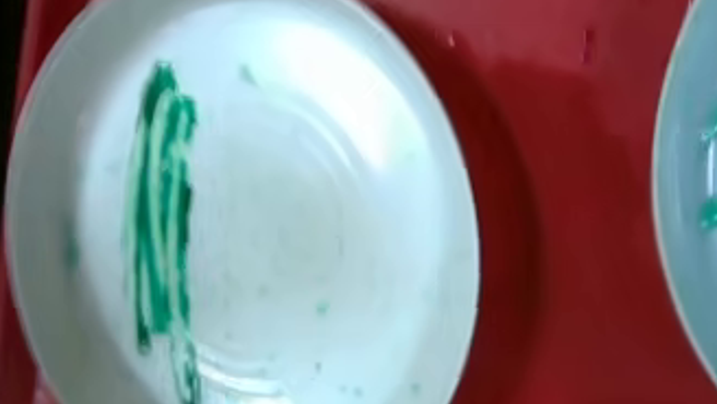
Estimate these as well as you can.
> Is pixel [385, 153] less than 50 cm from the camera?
yes
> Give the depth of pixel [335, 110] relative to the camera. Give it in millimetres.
Pixel [335, 110] sits 226 mm from the camera.
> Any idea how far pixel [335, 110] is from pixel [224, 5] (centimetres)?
Pixel [335, 110] and pixel [224, 5] are 5.2 cm apart.
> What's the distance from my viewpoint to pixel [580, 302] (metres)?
From where the picture was taken, pixel [580, 302] is about 0.199 m away.
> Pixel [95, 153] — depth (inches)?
Pixel [95, 153] lies at roughly 10.9 in from the camera.
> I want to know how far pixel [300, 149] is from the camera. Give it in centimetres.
Pixel [300, 149] sits 23.6 cm from the camera.
